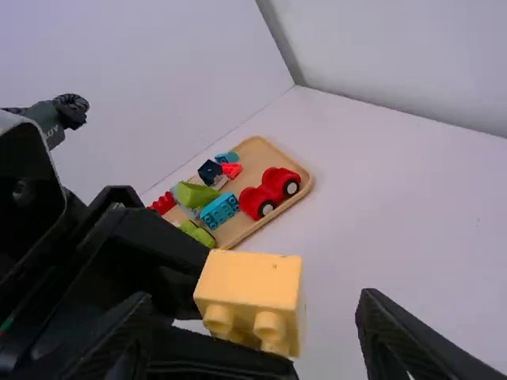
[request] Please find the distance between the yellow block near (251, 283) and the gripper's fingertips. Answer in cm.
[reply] 0.7cm
